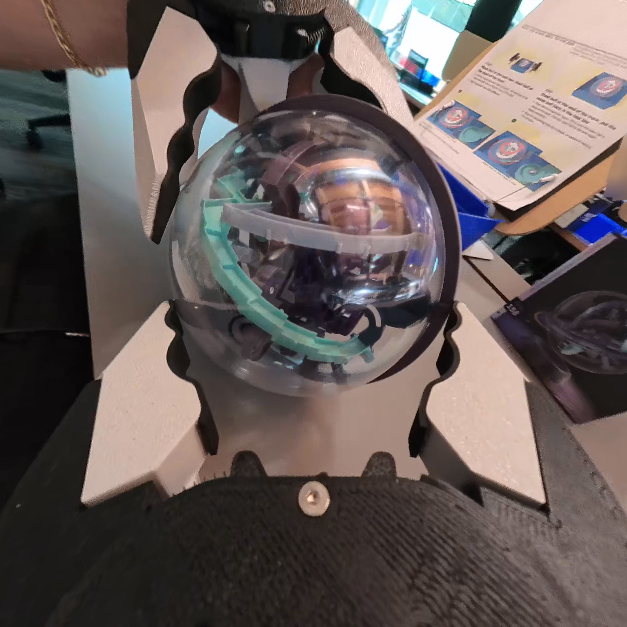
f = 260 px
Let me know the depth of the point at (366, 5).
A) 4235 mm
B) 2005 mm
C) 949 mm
A)
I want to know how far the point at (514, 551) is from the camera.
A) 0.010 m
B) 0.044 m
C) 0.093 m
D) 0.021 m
B)
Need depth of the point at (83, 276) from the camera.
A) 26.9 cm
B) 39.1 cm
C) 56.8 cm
A)
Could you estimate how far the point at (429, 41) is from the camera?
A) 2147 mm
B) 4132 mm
B)
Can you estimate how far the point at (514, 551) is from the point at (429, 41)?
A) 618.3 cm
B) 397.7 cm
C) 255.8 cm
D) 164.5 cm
A)
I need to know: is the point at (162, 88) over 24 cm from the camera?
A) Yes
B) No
B)
